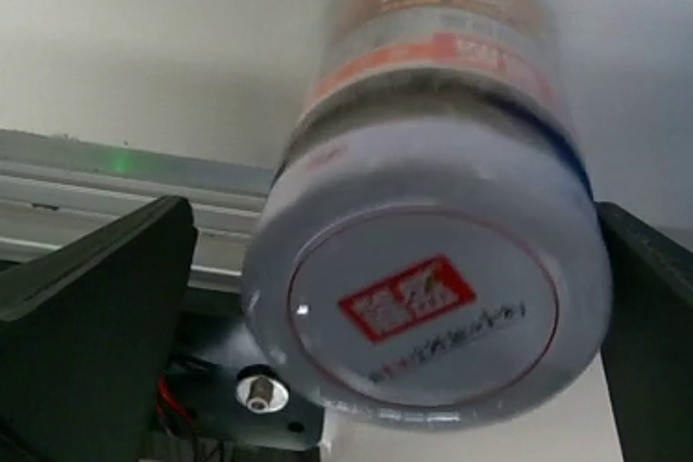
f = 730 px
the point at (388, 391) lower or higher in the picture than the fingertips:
lower
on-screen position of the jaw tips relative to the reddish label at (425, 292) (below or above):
above
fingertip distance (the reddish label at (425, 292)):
1.4 inches
